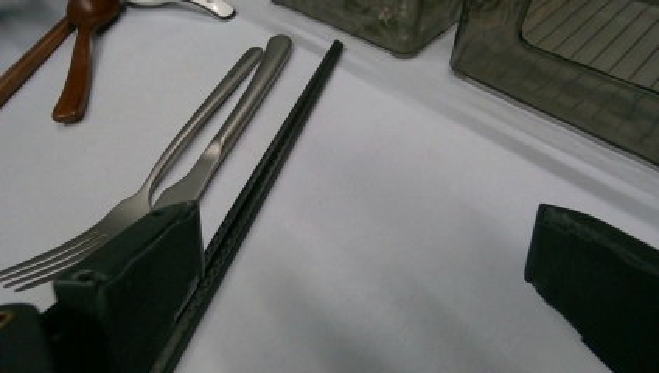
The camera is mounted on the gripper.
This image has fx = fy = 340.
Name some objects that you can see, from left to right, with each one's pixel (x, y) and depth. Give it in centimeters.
1. brown wooden spoon: [16, 75], 25.3 cm
2. silver metal fork: [38, 271], 15.4 cm
3. brown wooden spoon: [87, 16], 27.9 cm
4. black chopstick: [223, 249], 14.7 cm
5. transparent gray plastic container: [592, 66], 18.7 cm

